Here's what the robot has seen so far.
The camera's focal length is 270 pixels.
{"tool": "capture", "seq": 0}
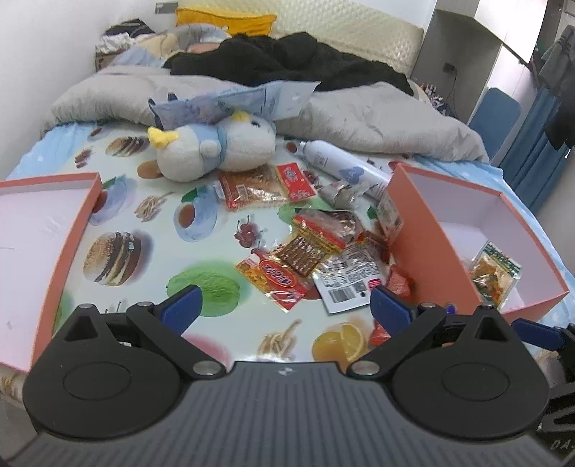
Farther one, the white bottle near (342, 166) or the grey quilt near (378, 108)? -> the grey quilt
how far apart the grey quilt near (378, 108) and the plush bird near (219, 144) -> 0.546 m
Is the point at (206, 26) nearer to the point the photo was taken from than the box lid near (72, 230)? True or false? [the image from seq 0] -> false
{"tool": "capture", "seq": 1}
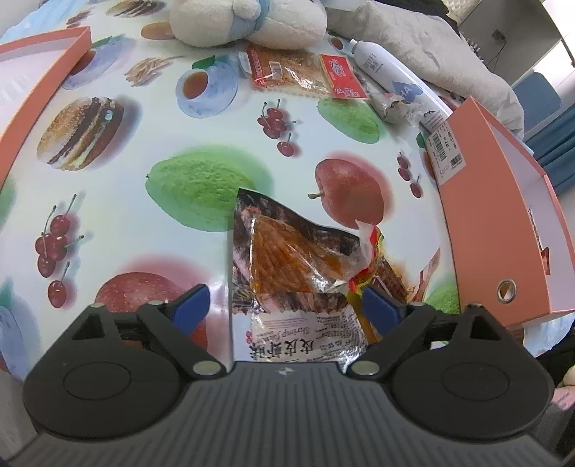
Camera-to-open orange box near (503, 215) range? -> 0.226 m
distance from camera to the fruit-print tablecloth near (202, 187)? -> 0.211 m
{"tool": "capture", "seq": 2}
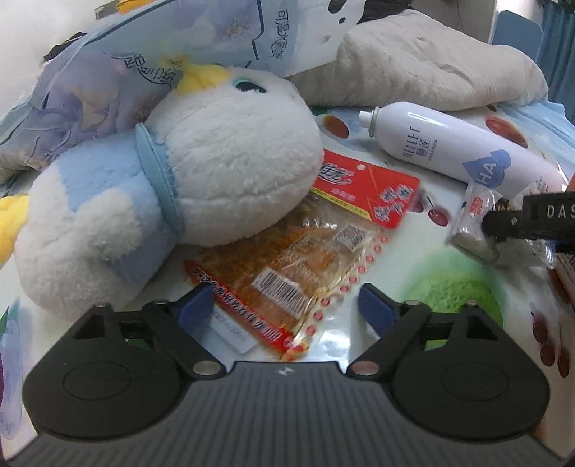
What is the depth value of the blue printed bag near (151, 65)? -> 0.124 m
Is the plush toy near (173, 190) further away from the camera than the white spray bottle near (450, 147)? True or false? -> false
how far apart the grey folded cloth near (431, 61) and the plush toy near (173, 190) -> 0.428 m
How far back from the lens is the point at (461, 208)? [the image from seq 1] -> 0.293 m
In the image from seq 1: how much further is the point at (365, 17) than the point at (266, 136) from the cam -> 0.132 m
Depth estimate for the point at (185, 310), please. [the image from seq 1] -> 0.111 m
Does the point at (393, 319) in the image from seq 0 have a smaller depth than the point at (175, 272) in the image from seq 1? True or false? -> true
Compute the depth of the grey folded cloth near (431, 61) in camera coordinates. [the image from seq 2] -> 0.325 m
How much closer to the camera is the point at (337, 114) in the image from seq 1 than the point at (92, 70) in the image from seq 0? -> 0.830 m
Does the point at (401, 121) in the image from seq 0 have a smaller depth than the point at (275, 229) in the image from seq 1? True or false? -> false
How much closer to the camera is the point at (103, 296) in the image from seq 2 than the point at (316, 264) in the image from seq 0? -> 0.275 m
